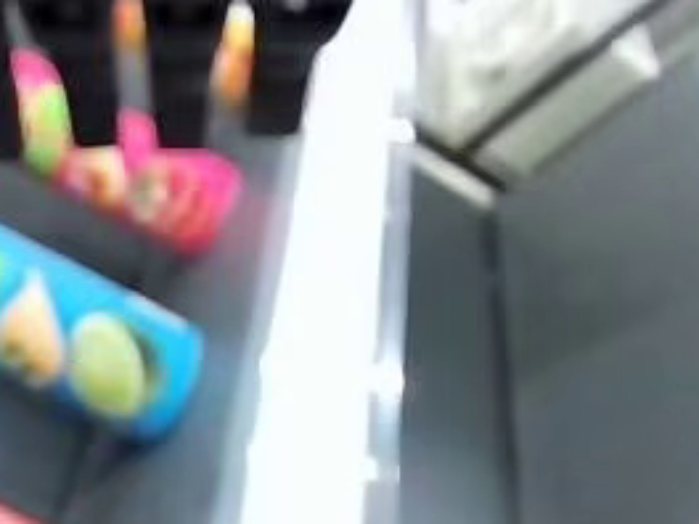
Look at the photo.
What's the straight distance from the spot at column 168, row 363 over to the spot at column 72, row 318 in centimetres? Answer: 4.9
Is the spot at column 14, row 107 nearer the camera than the spot at column 168, row 363, or is it the reverse? Answer: spot at column 14, row 107
dist the spot at column 189, row 33 to the spot at column 14, row 107 in centimetres? Answer: 4.5
In this image, which is closer: the spot at column 189, row 33 or the spot at column 213, row 189? Answer: spot at column 189, row 33
Can you measure the spot at column 19, row 292 to the spot at column 70, row 488 in centimetres? Answer: 16.0
